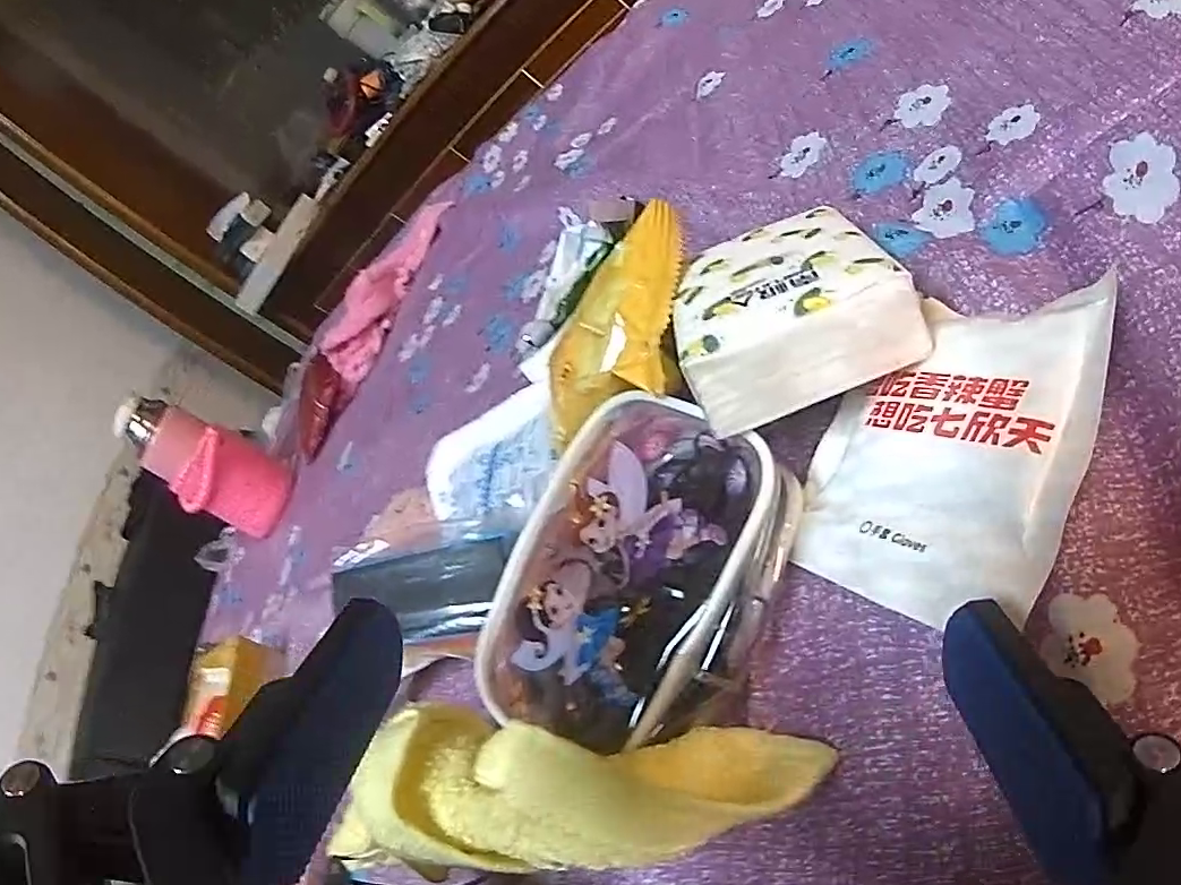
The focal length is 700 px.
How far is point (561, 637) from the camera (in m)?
0.17
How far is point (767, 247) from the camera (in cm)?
18.4
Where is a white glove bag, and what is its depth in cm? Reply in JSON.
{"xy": [960, 461], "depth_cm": 13.2}
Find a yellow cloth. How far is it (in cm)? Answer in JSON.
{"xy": [587, 798], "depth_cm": 12.1}
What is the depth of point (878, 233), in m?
0.19
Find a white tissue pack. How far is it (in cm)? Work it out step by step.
Position in the image: (795, 314)
Opposite edges: (678, 360), (904, 268)
Size in pixels = √((904 − 678)² + (360 − 268)²) = 244 px
True size ≈ 5.3 cm
Distance from the camera = focal length × true size / size in pixels = 700 × 5.3 / 244 = 15.2 cm
